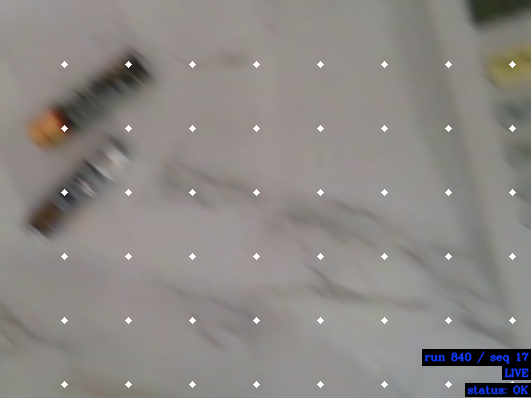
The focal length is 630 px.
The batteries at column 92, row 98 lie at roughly 7.4 inches from the camera.
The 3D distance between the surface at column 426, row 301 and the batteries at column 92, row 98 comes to 4.5 inches.
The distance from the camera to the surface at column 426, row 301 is 7.3 inches.
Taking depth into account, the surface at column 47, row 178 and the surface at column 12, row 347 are 2.4 inches apart.
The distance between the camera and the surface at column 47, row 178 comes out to 7.9 inches.
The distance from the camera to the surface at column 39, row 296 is 8.0 inches.
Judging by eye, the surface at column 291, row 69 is 7.4 inches from the camera.
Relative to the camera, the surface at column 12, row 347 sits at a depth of 8.1 inches.
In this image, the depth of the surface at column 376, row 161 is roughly 7.3 inches.
